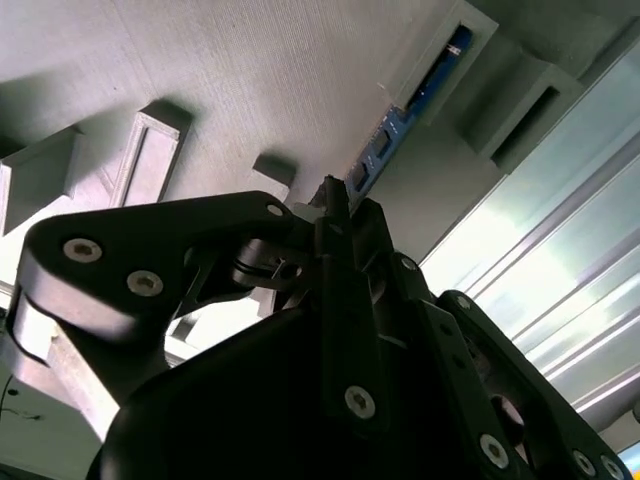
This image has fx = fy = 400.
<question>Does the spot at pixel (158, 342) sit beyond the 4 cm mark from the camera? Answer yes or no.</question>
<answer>yes</answer>
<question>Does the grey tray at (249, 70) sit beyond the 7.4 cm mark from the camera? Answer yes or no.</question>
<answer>yes</answer>
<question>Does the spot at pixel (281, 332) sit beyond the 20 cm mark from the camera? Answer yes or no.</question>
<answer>no</answer>
